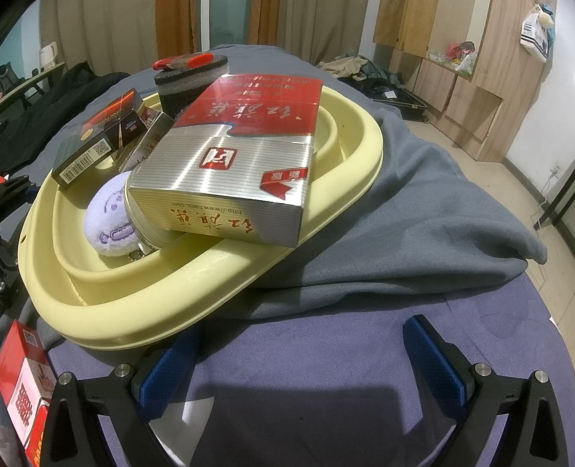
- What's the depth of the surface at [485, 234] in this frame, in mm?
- Around 124 millimetres
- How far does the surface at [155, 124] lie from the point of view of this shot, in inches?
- Around 6.3 inches
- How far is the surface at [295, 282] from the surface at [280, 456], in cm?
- Around 8.3 centimetres
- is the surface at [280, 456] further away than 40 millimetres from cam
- Yes
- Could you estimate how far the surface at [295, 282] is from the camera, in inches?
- Around 4.4 inches
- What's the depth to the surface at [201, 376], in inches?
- Around 3.8 inches
